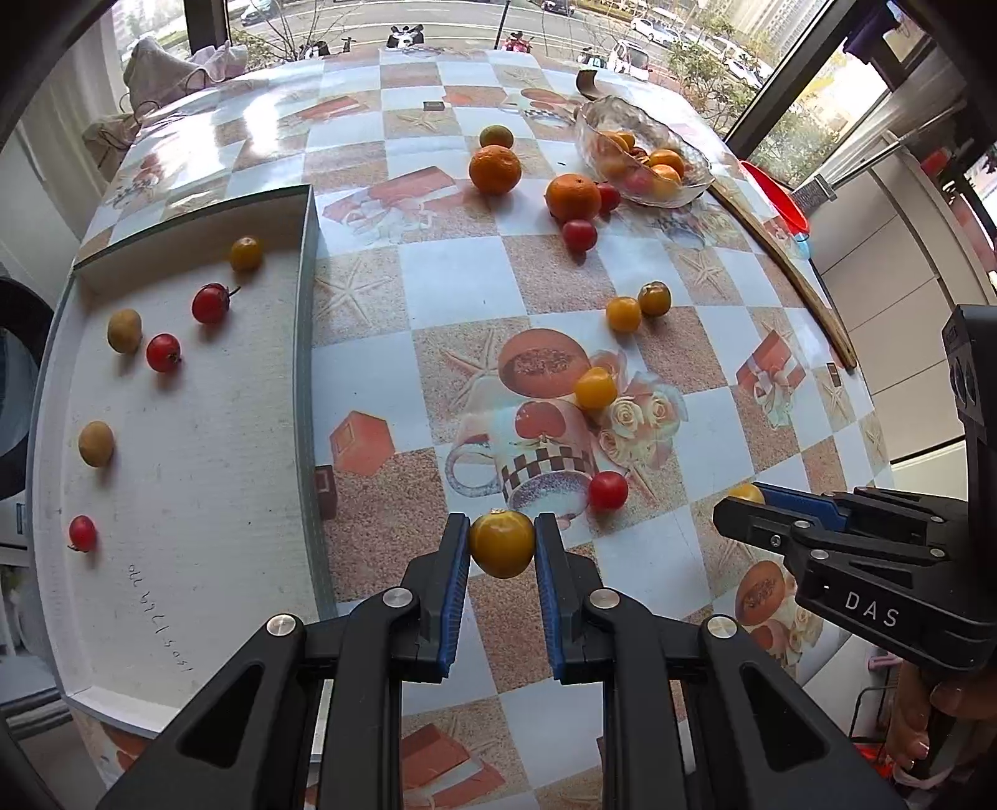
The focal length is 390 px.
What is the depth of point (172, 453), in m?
0.144
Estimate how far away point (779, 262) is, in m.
0.296
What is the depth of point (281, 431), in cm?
16.4
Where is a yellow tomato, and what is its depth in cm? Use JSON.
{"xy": [500, 538], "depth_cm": 11.2}
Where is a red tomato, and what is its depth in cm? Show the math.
Location: (607, 488)
Edge pixels: (608, 471), (608, 509)
Size in pixels = 509 - 471 = 38 px
Physical size ~ 1.8 cm
Distance = focal length * physical size / size in pixels = 390 * 1.8 / 38 = 18.5 cm
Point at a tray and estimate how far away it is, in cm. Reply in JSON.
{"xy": [202, 507], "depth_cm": 14.2}
